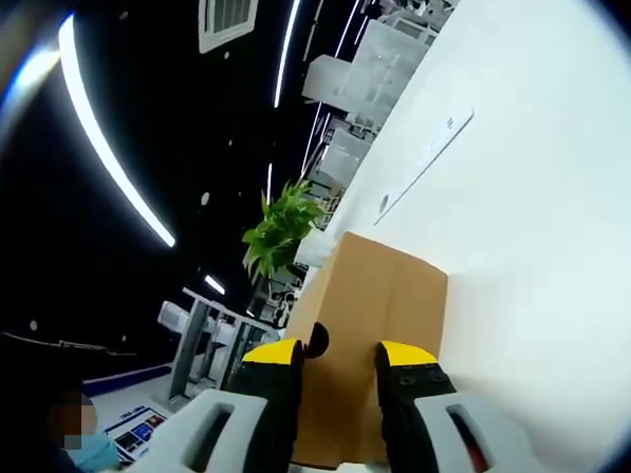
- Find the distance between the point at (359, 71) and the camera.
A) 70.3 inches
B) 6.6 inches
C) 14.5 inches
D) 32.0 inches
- D
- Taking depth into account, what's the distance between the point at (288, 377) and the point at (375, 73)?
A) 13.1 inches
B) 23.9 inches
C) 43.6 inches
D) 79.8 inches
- C
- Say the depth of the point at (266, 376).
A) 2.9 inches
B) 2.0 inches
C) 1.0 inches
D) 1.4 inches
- A
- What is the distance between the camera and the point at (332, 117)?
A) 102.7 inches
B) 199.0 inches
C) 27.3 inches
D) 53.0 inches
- B
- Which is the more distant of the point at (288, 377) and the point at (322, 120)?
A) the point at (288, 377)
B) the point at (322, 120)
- B
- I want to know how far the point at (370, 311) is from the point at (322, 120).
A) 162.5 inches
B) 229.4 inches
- B
